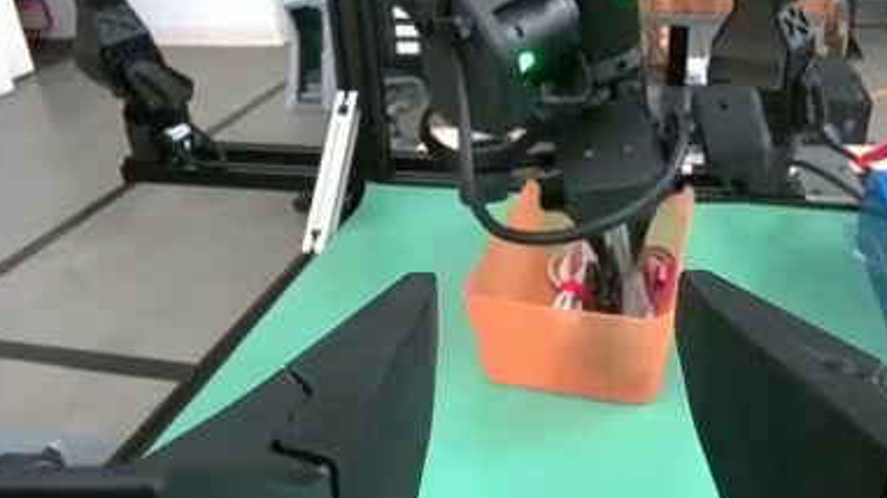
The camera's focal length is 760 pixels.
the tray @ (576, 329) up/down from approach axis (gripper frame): Down: 6.8 inches.
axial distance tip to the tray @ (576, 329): 10.9 inches.
